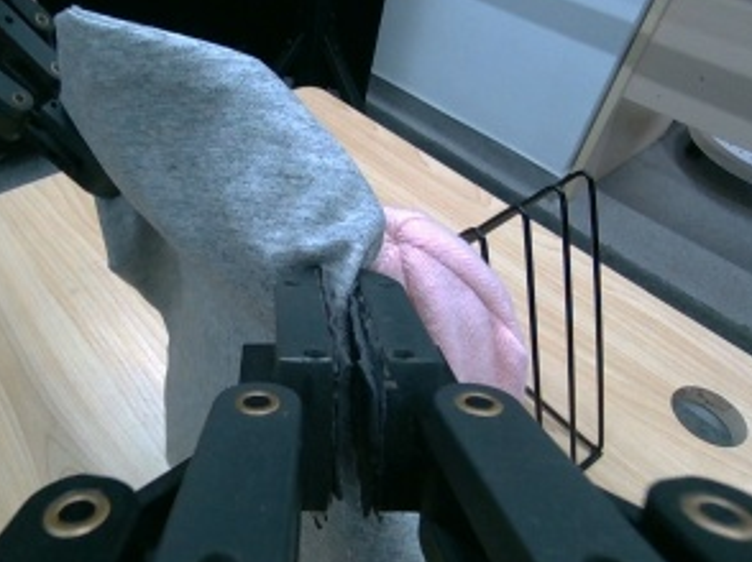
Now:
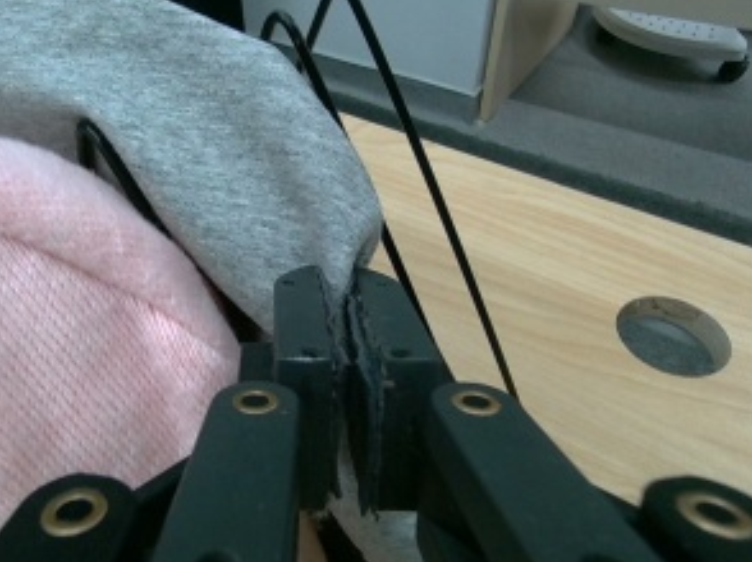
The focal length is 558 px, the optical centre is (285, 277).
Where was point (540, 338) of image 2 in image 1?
[617, 395]
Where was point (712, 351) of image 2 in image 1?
[733, 434]
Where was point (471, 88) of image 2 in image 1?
[560, 170]
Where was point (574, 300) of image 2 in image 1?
[644, 376]
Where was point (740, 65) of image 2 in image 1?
out of view
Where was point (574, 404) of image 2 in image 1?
[633, 442]
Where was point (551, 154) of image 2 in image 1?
[618, 247]
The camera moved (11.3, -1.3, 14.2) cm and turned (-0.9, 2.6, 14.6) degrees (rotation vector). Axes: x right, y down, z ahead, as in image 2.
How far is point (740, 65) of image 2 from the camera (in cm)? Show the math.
In image 1: out of view, so can't triangulate
Depth by eye ≈ 138.4 cm
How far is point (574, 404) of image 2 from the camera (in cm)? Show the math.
In image 1: (633, 442)
Lens distortion: small
Without the rotation = (633, 442) rotated by (0.9, -2.6, -14.6) degrees = (626, 341)
Disparity in y = 341 − 404 = -63 px
Pixels from centre = 341 − 277 = 64 px
Depth = (focal length × move down − pixels from centre × move ahead) / disparity = (558 × (-1.3) − 64 × 14.2) / (-63) = (-725.4 − 908.8) / (-63) = -1634.2 / (-63) = 25.9 cm
